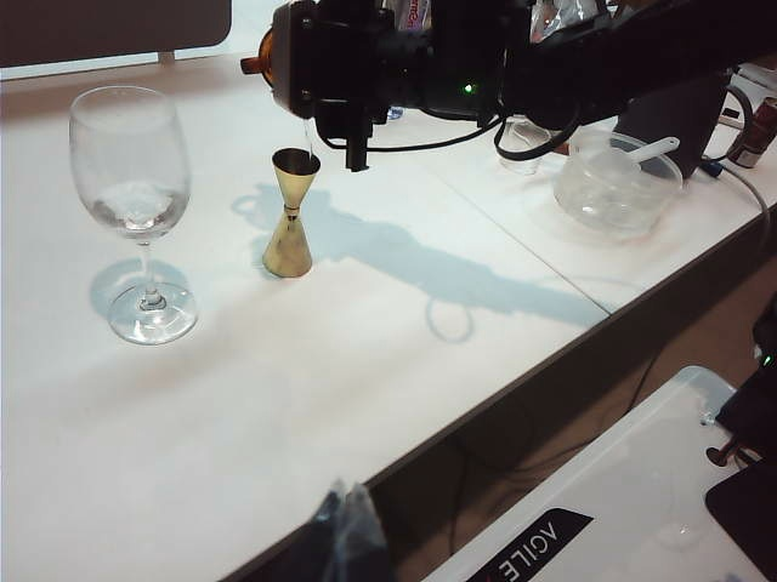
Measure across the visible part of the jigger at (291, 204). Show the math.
Real size ≈ 13.2 cm
Endpoints: (285, 277), (296, 149)
Size in the image = √((296 − 285)² + (277 − 149)²) = 128 px
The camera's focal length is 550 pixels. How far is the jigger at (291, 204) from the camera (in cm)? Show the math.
Distance = focal length × real size / size in the image = 550 × 13.2 / 128 = 56.7 cm
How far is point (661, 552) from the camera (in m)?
0.449
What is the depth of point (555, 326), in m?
0.598
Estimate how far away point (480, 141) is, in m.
0.862
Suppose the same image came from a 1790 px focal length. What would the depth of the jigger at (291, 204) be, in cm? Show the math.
Distance = focal length × real size / size in the image = 1790 × 13.2 / 128 = 184.6 cm
